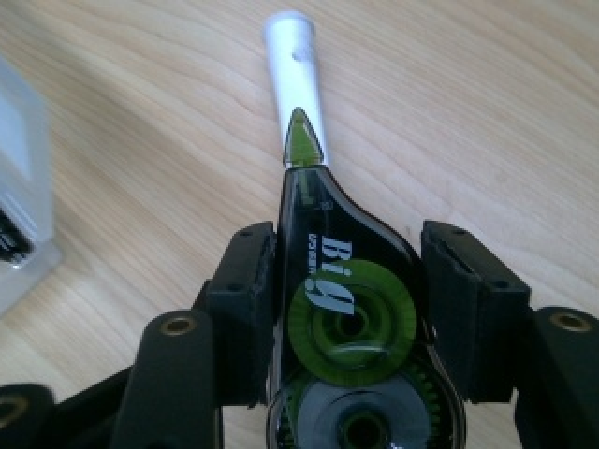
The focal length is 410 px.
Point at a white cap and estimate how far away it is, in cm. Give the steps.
Pixel: (292, 64)
Opposite edges: (275, 91), (319, 86)
Size in pixels = sqrt((319 - 275)^2 + (91 - 86)^2) = 44 px
Actual size ≈ 2.0 cm
Distance from the camera = focal length * actual size / size in pixels = 410 * 2.0 / 44 = 18.6 cm
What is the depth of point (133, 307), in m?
0.18
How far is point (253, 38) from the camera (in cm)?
21.6
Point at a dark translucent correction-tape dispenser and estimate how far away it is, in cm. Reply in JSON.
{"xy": [343, 300], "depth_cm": 8.8}
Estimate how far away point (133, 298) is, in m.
0.18
